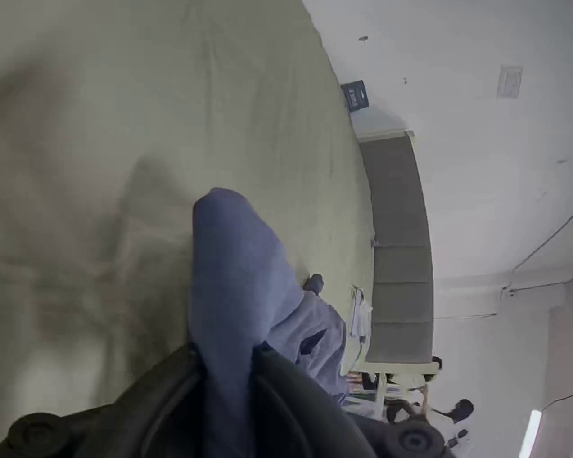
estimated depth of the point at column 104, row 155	9 cm
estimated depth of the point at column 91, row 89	8 cm
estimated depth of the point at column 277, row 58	31 cm
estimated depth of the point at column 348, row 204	71 cm
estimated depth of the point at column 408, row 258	104 cm
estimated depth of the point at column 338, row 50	95 cm
